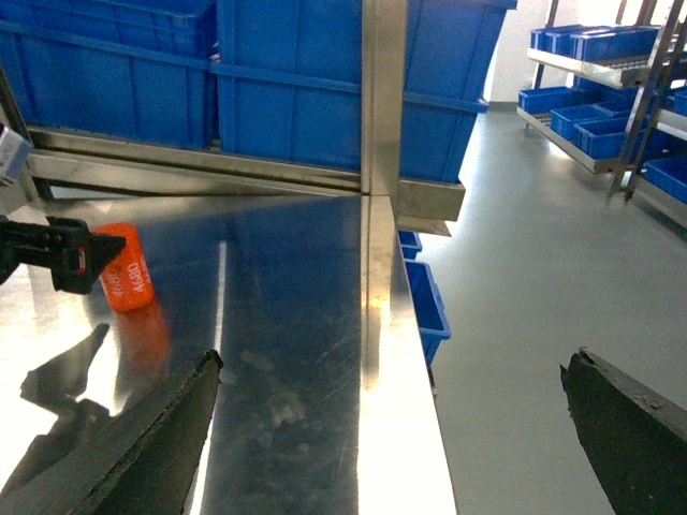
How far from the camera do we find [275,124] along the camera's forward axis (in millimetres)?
774

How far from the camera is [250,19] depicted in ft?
2.254

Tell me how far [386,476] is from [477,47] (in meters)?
0.673

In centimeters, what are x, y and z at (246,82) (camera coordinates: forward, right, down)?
(73.4, -17.8, -31.7)

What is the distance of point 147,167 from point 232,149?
150 mm

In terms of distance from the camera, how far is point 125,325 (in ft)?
1.458

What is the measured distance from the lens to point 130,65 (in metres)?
0.768

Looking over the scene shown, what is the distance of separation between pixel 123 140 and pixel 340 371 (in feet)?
2.133

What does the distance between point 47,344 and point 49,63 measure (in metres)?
0.616

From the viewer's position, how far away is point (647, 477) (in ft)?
0.245

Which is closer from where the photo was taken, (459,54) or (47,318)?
(47,318)

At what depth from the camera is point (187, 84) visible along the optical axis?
2.568 feet

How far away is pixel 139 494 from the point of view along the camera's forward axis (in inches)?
2.91

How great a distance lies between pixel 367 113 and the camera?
68.0 cm

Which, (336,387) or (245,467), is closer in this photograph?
(245,467)

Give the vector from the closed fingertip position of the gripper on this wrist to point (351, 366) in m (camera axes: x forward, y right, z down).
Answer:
(0.291, -0.008, 0.067)

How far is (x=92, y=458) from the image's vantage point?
6.9 cm

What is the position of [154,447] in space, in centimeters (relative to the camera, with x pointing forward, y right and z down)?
(7.7, -3.5, 3.3)

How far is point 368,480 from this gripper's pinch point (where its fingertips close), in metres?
0.229

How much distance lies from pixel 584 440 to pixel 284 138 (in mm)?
766

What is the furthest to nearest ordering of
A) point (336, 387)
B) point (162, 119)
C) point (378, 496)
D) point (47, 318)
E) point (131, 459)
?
1. point (162, 119)
2. point (47, 318)
3. point (336, 387)
4. point (378, 496)
5. point (131, 459)

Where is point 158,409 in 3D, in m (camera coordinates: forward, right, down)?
(0.080, -0.036, 0.027)

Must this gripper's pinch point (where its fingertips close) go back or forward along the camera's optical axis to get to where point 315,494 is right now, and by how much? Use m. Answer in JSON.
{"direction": "forward", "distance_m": 0.185}

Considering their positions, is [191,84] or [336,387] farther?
[191,84]

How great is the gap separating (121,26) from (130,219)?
0.351m

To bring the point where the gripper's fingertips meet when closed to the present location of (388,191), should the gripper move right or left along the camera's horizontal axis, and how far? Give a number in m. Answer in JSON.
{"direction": "right", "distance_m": 0.056}

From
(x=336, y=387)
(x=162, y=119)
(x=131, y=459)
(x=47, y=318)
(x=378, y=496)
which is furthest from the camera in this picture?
(x=162, y=119)
